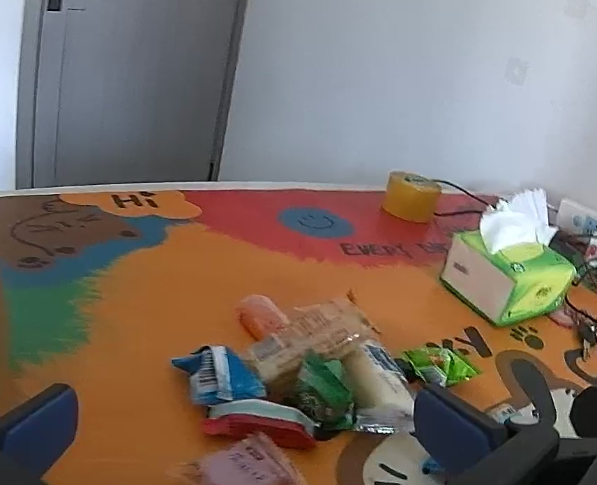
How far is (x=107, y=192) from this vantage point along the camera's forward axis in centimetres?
59.6

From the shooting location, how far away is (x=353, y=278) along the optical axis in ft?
1.727

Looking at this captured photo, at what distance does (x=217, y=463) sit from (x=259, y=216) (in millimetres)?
397

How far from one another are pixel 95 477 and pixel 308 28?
1.612 meters

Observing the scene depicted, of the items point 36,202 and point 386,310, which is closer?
point 386,310

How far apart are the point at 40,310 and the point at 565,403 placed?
1.468ft

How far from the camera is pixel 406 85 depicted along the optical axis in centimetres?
127.6

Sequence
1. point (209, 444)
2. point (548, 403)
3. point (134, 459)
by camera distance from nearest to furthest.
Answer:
point (134, 459) → point (209, 444) → point (548, 403)

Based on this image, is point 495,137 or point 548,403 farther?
point 495,137

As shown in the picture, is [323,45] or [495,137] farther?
[323,45]

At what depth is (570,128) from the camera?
2.939 ft

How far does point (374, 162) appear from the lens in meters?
1.401

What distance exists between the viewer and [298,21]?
1.665 meters

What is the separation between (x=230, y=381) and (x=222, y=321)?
10.3 cm

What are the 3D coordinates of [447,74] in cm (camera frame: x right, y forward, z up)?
(35.7, 115.4, 39.7)

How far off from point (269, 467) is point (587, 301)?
0.536 meters

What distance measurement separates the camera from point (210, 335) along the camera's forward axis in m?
0.391

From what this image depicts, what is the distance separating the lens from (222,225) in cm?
58.1

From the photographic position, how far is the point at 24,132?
1.739m

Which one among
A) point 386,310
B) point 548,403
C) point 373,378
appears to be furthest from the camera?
point 386,310

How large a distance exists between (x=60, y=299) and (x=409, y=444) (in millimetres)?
287

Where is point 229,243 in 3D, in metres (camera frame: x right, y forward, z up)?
(-0.072, 0.540, -0.001)

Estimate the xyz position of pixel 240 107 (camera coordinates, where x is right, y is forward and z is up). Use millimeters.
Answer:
(-226, 2052, 546)
